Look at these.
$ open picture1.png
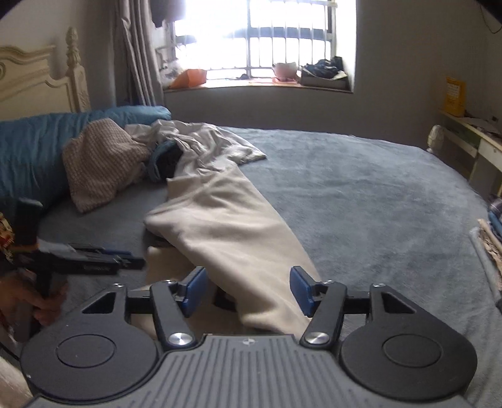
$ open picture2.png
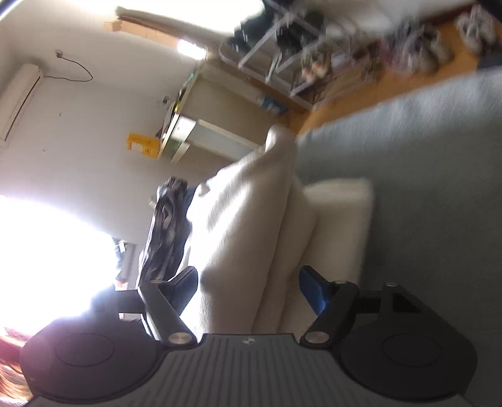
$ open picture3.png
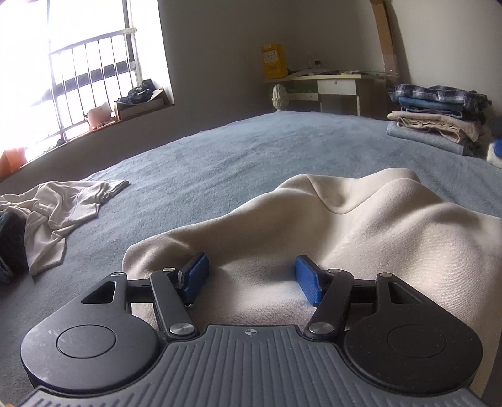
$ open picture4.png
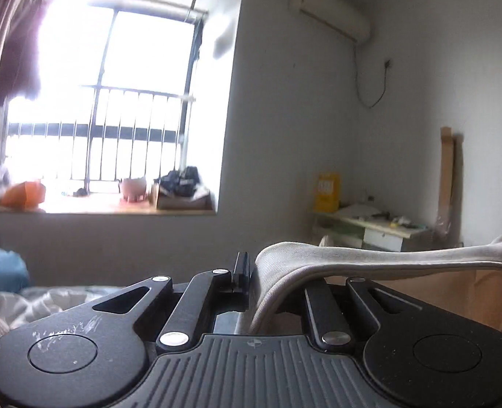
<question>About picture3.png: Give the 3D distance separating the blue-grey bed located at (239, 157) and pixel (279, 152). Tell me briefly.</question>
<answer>roughly 0.083 m</answer>
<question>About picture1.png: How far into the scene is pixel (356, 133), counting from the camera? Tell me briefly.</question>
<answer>1.478 m, roughly.</answer>
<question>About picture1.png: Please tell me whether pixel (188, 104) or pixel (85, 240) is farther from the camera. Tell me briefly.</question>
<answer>Pixel (188, 104), by depth.</answer>
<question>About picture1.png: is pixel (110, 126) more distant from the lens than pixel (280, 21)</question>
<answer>No.</answer>
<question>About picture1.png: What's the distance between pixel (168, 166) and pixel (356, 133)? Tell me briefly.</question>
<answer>Best guess: 1.380 m.</answer>
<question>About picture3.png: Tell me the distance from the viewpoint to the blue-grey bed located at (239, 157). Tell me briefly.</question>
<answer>The camera is 0.481 m from the blue-grey bed located at (239, 157).</answer>
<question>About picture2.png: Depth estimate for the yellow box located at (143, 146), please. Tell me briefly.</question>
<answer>Approximately 1.500 m.</answer>
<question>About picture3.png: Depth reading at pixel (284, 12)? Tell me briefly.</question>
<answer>Its depth is about 1.449 m.</answer>
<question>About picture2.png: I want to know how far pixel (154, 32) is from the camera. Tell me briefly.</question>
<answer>Somewhere near 0.884 m.</answer>
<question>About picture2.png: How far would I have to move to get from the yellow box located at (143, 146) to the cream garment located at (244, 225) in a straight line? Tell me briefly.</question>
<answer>It comes to 1.636 m.</answer>
